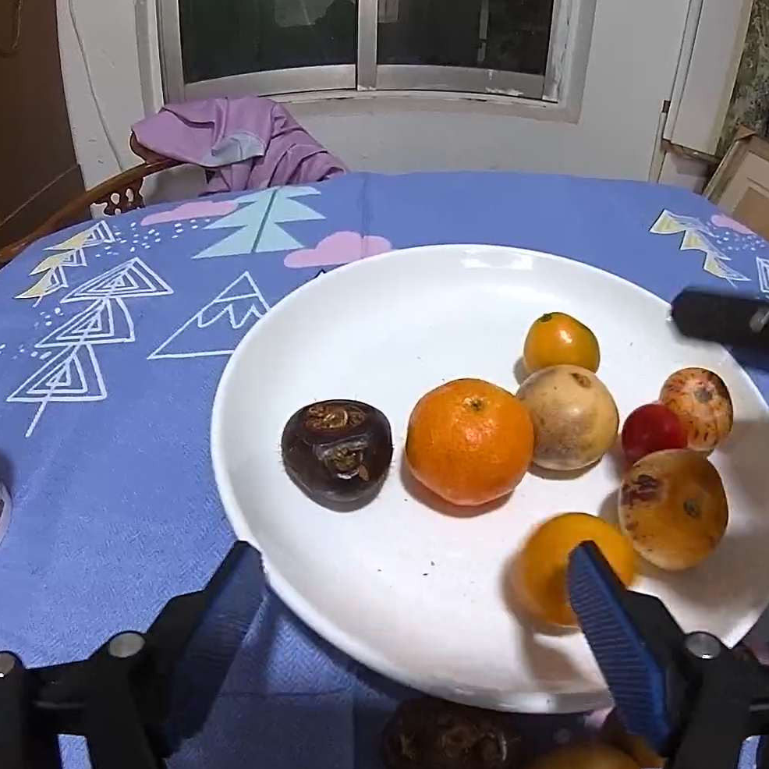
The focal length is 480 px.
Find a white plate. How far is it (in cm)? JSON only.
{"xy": [397, 582], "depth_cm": 16.0}
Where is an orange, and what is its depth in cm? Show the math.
Pixel: (470, 434)
Endpoints: (407, 432), (532, 453)
Size in the image = sqrt((532 - 407)^2 + (453 - 432)^2) = 127 px
Real size: about 4.5 cm
Depth = focal length * real size / size in the image = 480 * 4.5 / 127 = 17.0 cm
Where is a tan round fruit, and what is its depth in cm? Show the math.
Pixel: (570, 406)
Endpoints: (558, 365), (583, 467)
Size in the image = sqrt((583 - 558)^2 + (467 - 365)^2) = 105 px
Real size: about 4.2 cm
Depth = focal length * real size / size in the image = 480 * 4.2 / 105 = 19.2 cm
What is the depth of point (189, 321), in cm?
27.4
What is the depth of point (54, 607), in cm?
14.5
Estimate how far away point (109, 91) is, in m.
0.812
